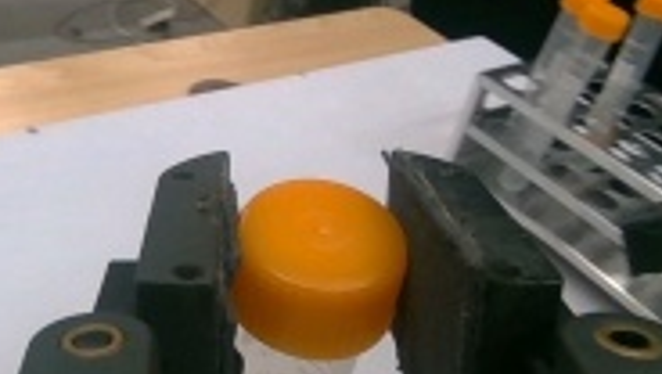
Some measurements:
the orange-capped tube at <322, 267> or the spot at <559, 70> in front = the orange-capped tube at <322, 267>
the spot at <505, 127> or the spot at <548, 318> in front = the spot at <548, 318>
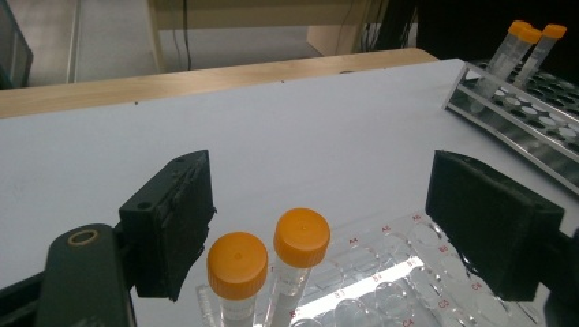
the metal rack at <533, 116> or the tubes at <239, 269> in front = the tubes
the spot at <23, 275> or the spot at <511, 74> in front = the spot at <23, 275>
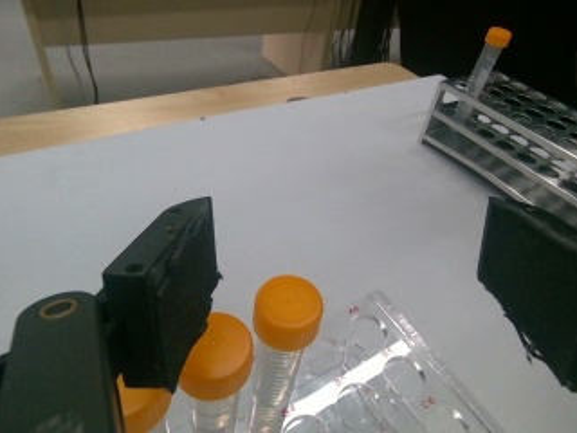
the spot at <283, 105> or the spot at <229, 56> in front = the spot at <283, 105>
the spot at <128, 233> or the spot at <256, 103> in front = the spot at <128, 233>
